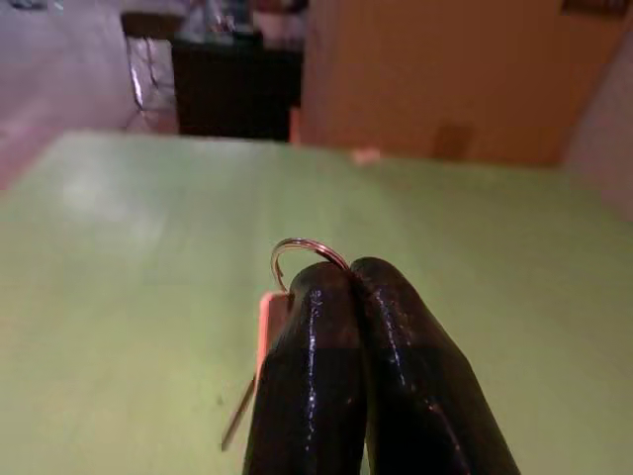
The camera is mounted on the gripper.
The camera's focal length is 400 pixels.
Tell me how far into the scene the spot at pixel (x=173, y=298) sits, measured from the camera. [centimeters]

26.8

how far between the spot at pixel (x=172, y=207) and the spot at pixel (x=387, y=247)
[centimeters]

19.0

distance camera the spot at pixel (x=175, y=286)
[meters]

0.277

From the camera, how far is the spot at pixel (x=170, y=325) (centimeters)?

25.0

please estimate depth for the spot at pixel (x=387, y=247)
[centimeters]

34.5

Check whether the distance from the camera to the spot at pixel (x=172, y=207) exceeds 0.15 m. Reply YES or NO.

YES

